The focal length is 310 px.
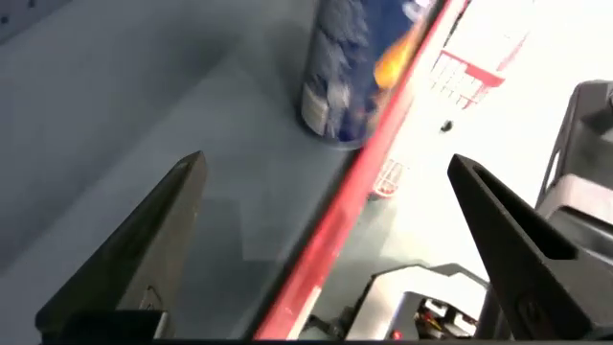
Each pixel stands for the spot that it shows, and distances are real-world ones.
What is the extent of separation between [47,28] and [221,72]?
0.506 feet

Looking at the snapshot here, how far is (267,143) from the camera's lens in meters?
0.23

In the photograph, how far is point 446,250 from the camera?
122.8 centimetres

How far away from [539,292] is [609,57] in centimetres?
235.2

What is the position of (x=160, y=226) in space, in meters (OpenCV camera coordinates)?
(-0.040, 0.014, 0.088)

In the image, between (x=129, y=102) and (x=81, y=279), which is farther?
(x=129, y=102)

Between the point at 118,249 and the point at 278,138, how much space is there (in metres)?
0.17

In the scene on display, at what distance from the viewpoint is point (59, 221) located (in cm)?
19.8

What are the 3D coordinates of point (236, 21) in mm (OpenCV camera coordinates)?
(-63, -146, 291)

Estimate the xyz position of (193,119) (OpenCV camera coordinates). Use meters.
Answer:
(-0.084, -0.045, 0.239)

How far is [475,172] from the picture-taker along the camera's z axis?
114 millimetres

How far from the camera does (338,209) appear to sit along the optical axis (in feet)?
0.72

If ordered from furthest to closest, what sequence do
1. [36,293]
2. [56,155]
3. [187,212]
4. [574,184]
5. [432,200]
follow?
[432,200] → [574,184] → [56,155] → [36,293] → [187,212]

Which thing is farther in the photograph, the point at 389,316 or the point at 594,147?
the point at 389,316

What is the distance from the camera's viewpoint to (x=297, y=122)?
0.24 meters

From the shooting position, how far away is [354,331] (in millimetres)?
838

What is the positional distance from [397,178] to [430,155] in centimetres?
22.6

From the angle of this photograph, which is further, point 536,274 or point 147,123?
point 147,123

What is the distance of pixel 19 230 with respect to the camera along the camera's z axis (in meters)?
0.19

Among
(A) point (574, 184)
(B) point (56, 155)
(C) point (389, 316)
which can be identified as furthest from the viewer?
(C) point (389, 316)

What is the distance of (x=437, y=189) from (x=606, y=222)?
3.241 feet

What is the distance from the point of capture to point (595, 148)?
1.374 ft
